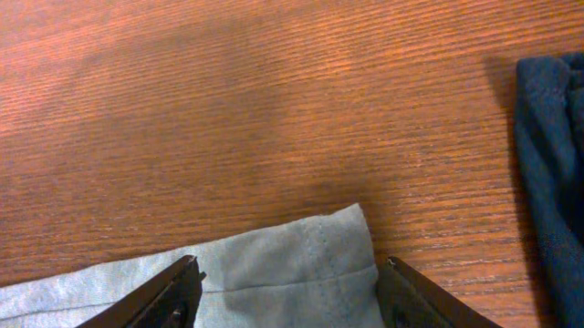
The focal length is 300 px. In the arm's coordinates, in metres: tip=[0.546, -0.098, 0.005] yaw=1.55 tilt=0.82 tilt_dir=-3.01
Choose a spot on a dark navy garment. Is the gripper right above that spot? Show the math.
Dark navy garment: pixel (550, 76)
Where the gripper would land: (294, 272)
Error right in the picture ~ 0.094 m
Error up in the picture ~ 0.065 m
Picture right, in the arm's axes = (cos(yaw), sin(yaw)) = (cos(1.55), sin(1.55)) = (0.021, 1.000)
Picture up, in the arm's axes = (-sin(yaw), cos(yaw)) = (-1.000, 0.021)
Move = error right * picture right + error up * picture up = 0.094 * (0.021, 1.000) + 0.065 * (-1.000, 0.021) = (-0.063, 0.095) m
Goal = tip + move = (0.546, -0.098) + (-0.063, 0.095) = (0.483, -0.003) m
Length of the move = sqrt((-0.063)**2 + 0.095**2) = 0.114 m
Lined up (within 0.02 m)? 0.114 >= 0.02, so no
